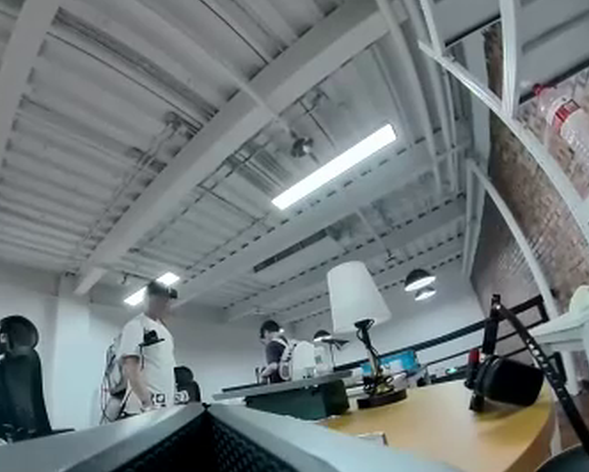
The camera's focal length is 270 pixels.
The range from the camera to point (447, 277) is 4.3 m.
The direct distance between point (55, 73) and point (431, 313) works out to 5.2 m.
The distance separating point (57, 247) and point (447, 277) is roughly 5.7 m.
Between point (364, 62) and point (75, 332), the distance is 4.3 m.
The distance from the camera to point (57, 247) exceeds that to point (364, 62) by 0.4 m.
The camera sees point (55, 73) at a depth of 1.3 m.
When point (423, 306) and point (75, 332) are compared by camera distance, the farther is point (423, 306).
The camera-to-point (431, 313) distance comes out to 4.1 m.
